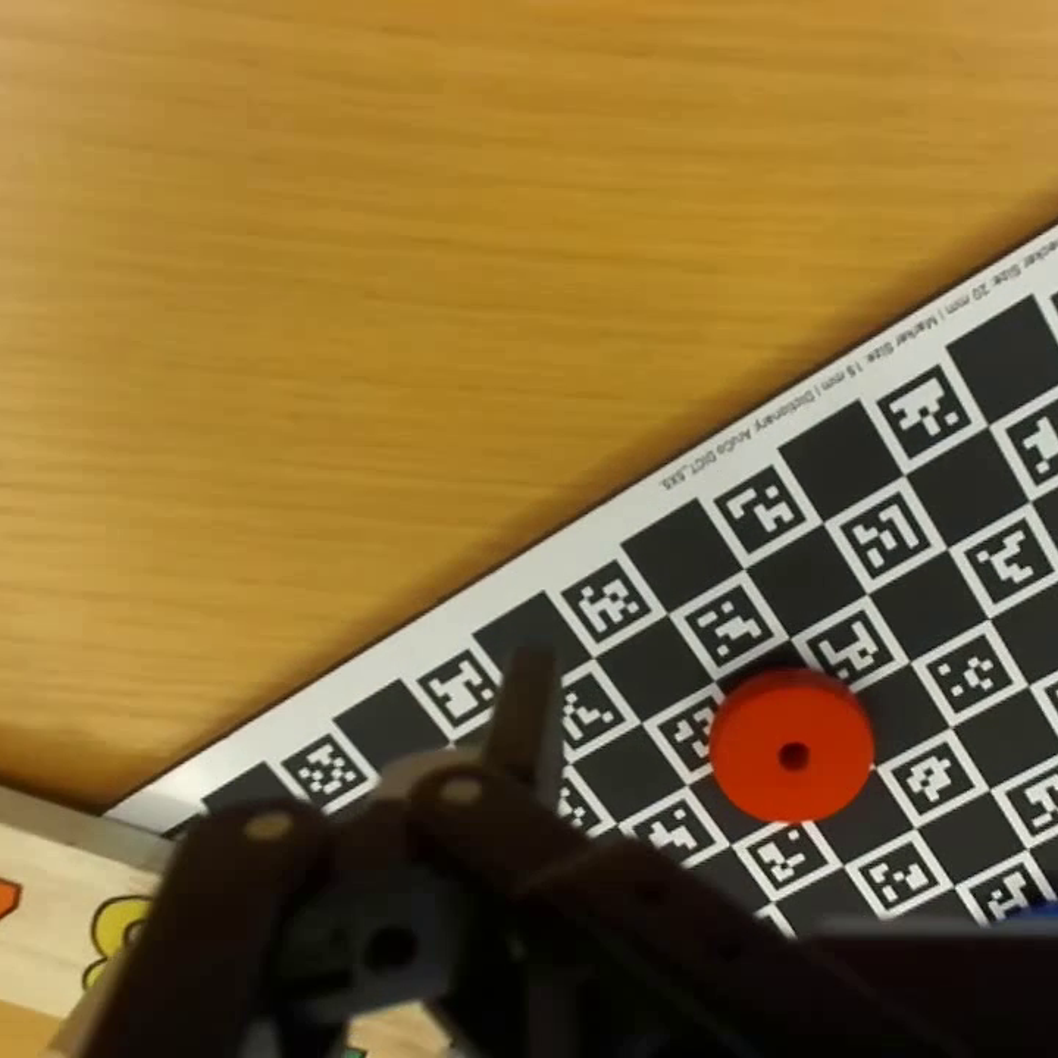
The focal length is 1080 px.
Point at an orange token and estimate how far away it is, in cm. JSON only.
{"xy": [794, 739], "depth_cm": 24.1}
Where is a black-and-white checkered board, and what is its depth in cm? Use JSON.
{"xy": [1041, 504], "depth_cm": 23.3}
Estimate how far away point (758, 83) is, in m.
0.205
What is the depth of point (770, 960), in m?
0.084
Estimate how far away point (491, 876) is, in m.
0.100
